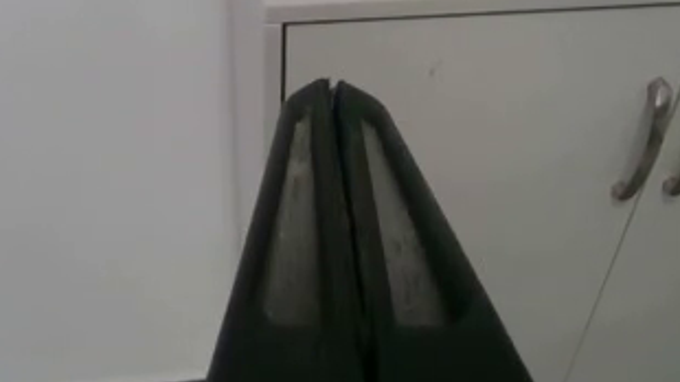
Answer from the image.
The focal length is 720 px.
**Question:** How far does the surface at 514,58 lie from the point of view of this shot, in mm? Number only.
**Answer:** 432

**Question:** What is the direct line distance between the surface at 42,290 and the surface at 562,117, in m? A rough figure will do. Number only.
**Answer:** 0.68

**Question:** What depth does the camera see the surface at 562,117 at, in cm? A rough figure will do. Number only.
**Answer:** 47

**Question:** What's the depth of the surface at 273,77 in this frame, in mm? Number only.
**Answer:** 384

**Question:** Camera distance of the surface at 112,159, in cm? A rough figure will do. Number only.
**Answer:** 78

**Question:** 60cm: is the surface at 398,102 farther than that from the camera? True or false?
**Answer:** False

